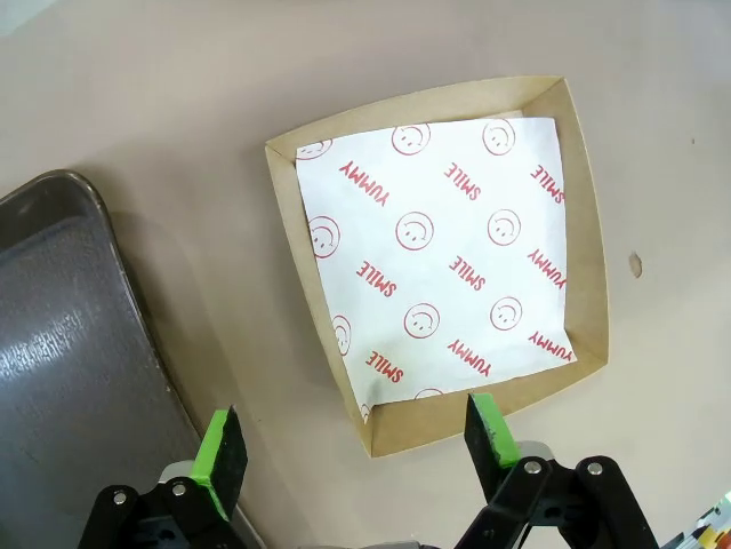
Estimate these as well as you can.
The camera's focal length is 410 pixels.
Prompt: Find the distance between the empty paper-lined box at 434,252 and the camera.
Response: approx. 187 millimeters

Prompt: Between the empty paper-lined box at 434,252 and the point at 665,445, how far is it?
Response: approx. 260 millimeters

Prompt: Checking: how far is the point at 90,426 from my camera right now?
Response: approx. 183 millimeters

Prompt: Given the point at 705,388 and the point at 565,53, return the one closer to the camera.
Response: the point at 565,53

Prompt: Which is farther away in this picture, the point at 665,445 or the point at 394,205?
Response: the point at 665,445

Prompt: Give me the depth of the point at 472,84.
Response: approx. 147 millimeters

Prompt: Please tell me the depth of the point at 221,301 as seen from the camera.
Response: approx. 183 millimeters

